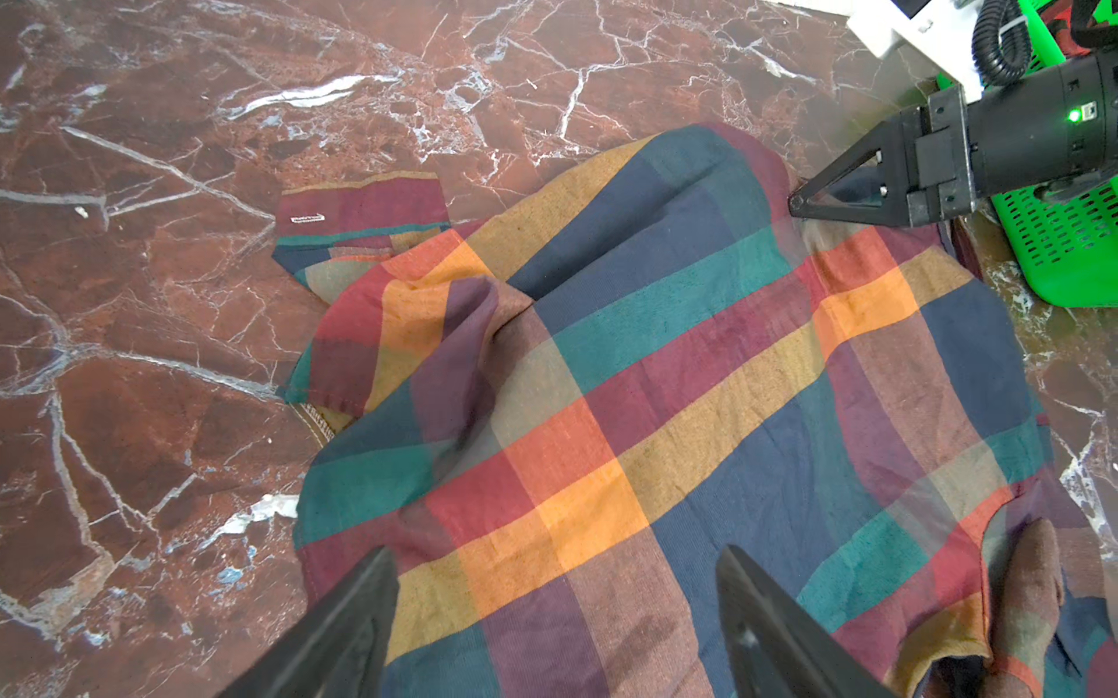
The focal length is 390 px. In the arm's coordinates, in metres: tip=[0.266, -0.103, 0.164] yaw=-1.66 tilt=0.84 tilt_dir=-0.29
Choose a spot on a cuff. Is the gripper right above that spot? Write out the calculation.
Cuff: at (363, 211)
Where the gripper would land: (502, 536)
Offset right in the picture ≈ -0.105 m
Offset up in the picture ≈ 0.200 m
Picture right, in the arm's axes = (cos(yaw), sin(yaw)) = (cos(-1.66), sin(-1.66)) = (-0.089, -0.996)
Picture up, in the arm's axes = (-sin(yaw), cos(yaw)) = (0.996, -0.089)
Move = offset right × picture right + offset up × picture up = -0.105 × (-0.089, -0.996) + 0.200 × (0.996, -0.089) = (0.209, 0.087) m
New position = tip + move = (0.266, -0.103) + (0.209, 0.087) = (0.475, -0.016) m
Distance to move = √(0.209² + 0.087²) = 0.226 m
Lined up (within 0.02 m)? 0.226 ≥ 0.02, so no
